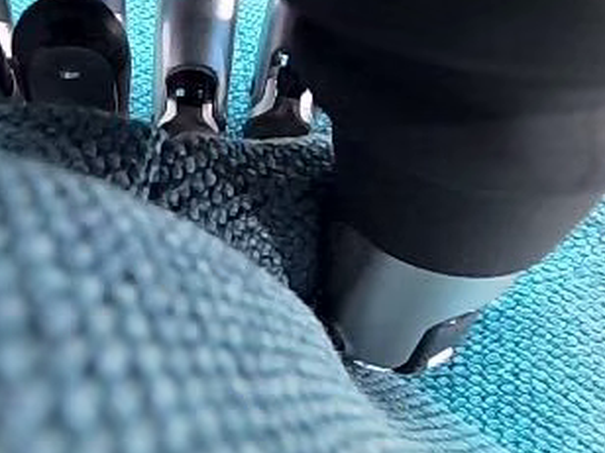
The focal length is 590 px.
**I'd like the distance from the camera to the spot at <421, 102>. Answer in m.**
0.071m

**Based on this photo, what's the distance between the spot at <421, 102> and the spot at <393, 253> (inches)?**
0.8in

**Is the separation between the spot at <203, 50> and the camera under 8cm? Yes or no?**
No

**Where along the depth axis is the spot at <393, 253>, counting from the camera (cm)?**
8.0cm

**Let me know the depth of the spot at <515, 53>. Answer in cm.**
6.1cm

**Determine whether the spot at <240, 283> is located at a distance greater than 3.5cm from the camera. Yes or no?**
Yes

